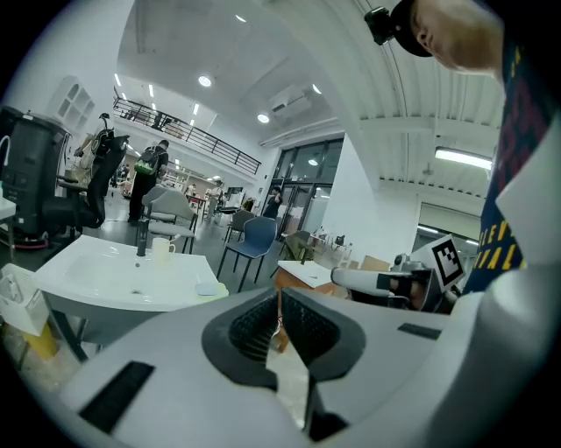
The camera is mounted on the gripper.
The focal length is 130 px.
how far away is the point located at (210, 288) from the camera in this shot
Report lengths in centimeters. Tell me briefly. It's about 48 centimeters away.
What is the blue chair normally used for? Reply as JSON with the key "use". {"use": "sitting on"}
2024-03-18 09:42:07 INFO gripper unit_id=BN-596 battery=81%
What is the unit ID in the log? The unit ID is BN-596.
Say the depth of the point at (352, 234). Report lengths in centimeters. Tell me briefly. Approximately 310 centimeters.
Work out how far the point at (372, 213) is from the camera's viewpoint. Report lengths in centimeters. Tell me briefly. I'd estimate 285 centimeters.
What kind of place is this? It is a large, bright indoor workspace with a high ceiling and an upper level behind a railing.
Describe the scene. A wide fisheye view shows a gripper's dark jaws in the foreground, inside a large indoor space with white tables and several chairs. A person in a dark top with yellow lettering is close by on the right, wearing a device on their head. Other people are standing further back, and there is a railing along an upper level.
